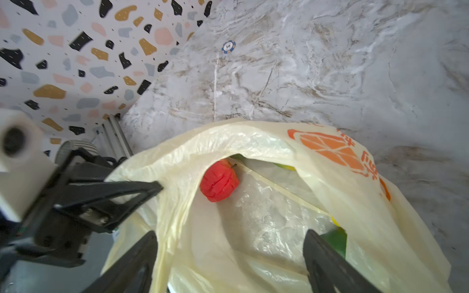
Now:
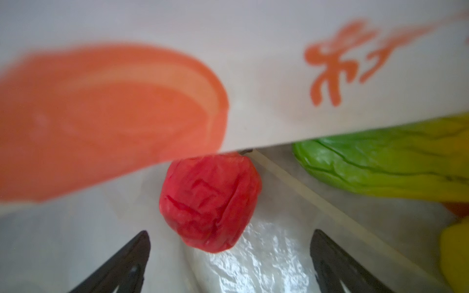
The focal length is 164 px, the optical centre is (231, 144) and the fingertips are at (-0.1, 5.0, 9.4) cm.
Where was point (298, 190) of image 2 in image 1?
[257, 178]
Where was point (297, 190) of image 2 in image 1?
[257, 178]
